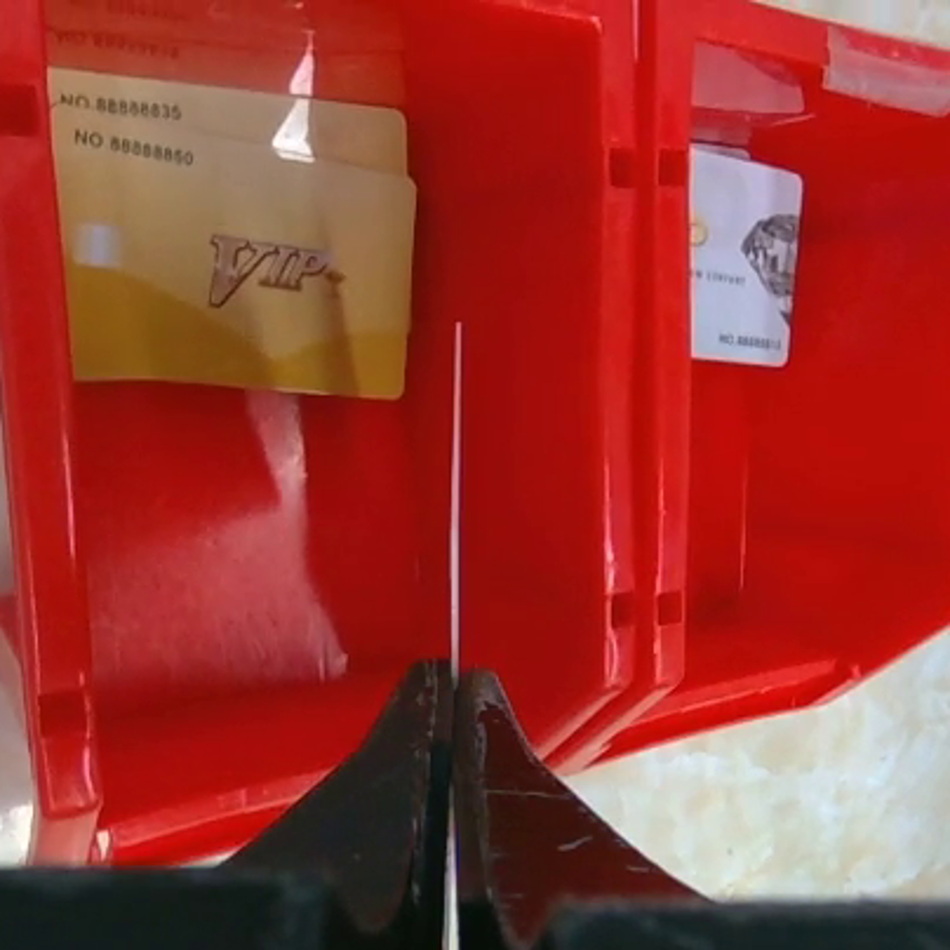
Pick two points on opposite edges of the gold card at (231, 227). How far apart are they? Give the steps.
Actual size: about 5.3 cm
Opposite edges: (221, 383), (237, 142)
Size in the image = sqrt((237 - 221)^2 + (383 - 142)^2) = 242 px
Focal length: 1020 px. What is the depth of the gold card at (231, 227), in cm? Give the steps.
Distance = focal length * actual size / size in the image = 1020 * 5.3 / 242 = 22.3 cm
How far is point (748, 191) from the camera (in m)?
0.279
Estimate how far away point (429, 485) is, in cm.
25.9
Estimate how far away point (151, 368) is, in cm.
22.2
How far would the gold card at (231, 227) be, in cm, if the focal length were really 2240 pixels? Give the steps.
Distance = focal length * actual size / size in the image = 2240 * 5.3 / 242 = 49.1 cm
